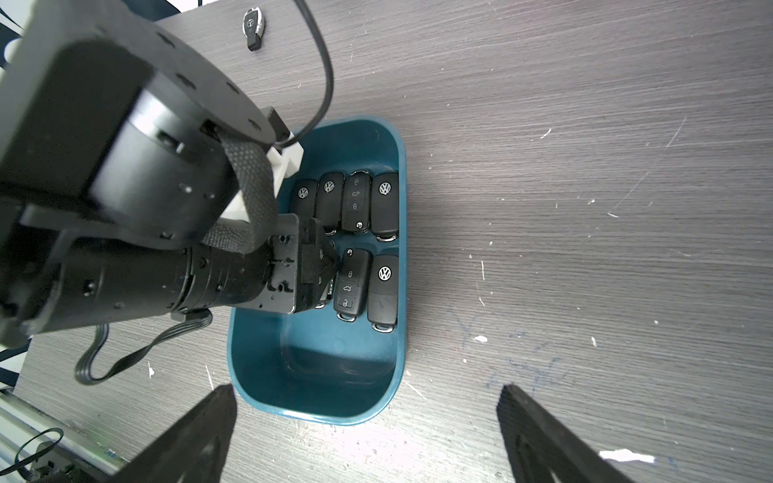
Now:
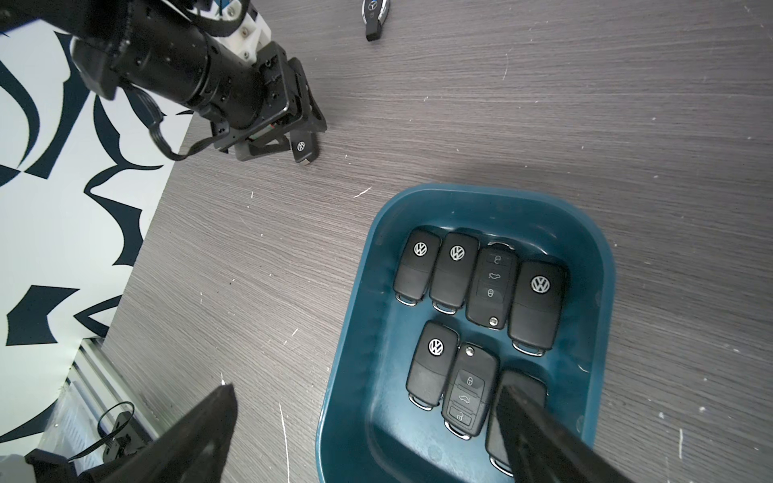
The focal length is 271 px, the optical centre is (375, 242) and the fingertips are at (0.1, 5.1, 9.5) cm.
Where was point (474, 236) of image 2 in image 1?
[342, 174]
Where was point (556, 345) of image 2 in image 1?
[399, 226]
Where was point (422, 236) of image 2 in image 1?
[303, 183]
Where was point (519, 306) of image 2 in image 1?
[375, 208]
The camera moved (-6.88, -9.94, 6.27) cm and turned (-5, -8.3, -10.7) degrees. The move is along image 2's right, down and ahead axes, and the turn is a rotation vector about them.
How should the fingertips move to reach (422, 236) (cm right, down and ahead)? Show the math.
Match in image 1: (303, 183)
Lens distortion: small
Corrected for the turn = (303, 183) rotated by (5, 8.3, 10.7) degrees = (357, 151)
Parallax in y = 151 - 236 = -85 px
Pixels from centre = 151 - 242 = -91 px
Depth = (focal length * move down - pixels from centre * move ahead) / parallax = (271 * (-9.94) - (-91) * 6.27) / (-85) = (-2693.74 - (-570.57)) / (-85) = -2123.17 / (-85) = 25.0 cm
Right of the camera = (x - centre x) * depth / focal length = (422 - 375) * 25.0 / 271 = 4.3 cm
Down from the camera = (y - centre y) * depth / focal length = (236 - 242) * 25.0 / 271 = -0.6 cm
Offset = (right, down, depth) - fingertips = (4.3, -0.6, 25.0) - (0.1, 5.1, 9.5) = (4.2, -5.7, 15.5) cm
Would the fingertips close on that exact spot? no
